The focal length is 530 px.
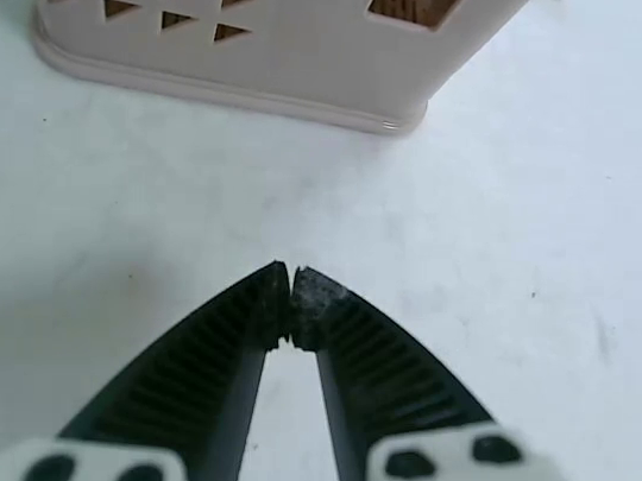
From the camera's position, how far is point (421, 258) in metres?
0.20

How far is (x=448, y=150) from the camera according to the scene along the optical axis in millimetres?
227

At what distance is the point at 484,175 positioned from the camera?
228mm

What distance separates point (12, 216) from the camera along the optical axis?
0.17m

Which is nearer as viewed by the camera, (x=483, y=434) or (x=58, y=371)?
(x=483, y=434)

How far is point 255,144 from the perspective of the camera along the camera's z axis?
0.655 feet

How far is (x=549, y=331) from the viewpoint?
20.8 centimetres

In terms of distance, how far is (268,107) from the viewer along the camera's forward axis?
0.20 metres

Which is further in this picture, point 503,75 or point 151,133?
point 503,75

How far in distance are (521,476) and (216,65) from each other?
0.509 feet

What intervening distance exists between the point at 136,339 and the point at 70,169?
0.06 metres

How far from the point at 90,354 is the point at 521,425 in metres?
0.14

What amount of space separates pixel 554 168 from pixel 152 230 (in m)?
0.18

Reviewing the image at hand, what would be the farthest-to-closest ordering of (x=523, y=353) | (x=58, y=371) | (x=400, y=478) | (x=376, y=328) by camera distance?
(x=523, y=353), (x=58, y=371), (x=376, y=328), (x=400, y=478)

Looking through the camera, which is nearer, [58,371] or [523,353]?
[58,371]

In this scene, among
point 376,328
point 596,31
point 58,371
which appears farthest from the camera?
point 596,31

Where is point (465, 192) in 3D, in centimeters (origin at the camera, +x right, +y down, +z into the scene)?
(6.0, -2.0, 22.2)

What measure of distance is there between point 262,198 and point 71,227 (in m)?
0.06

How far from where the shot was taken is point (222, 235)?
0.605ft

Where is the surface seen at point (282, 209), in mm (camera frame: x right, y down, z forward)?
(-14, -11, 194)

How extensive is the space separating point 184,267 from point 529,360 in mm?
130

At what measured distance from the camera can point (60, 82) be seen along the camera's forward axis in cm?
18.7

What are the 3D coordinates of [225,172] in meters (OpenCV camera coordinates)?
(-0.034, -0.024, 0.193)
